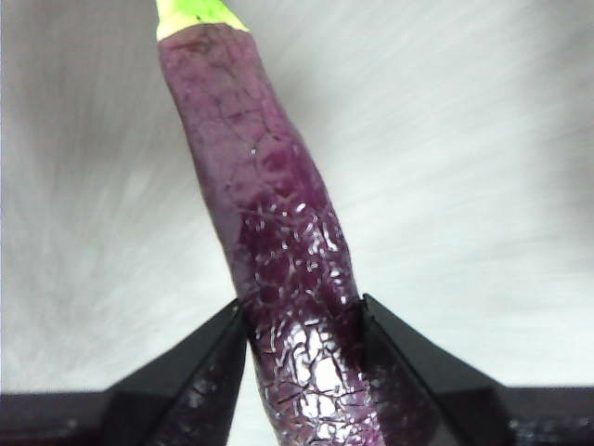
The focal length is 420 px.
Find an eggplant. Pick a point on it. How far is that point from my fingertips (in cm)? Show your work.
Where the fingertips would meet: at (303, 308), depth ≈ 13.3 cm
Eggplant: at (273, 216), depth ≈ 10.8 cm
Ahead = object depth - fingertip depth = 10.8 - 13.3 = -2.5 cm
Right of the fingertips ≈ -0.8 cm
Down from the fingertips ≈ -2.9 cm
Straight-line distance = sqrt(ahead^2 + right^2 + down^2) = sqrt((-2.5)^2 + (-0.8)^2 + (-2.9)^2) = 3.9 cm
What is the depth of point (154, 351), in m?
0.208
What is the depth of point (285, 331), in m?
0.105
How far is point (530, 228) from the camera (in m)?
0.268
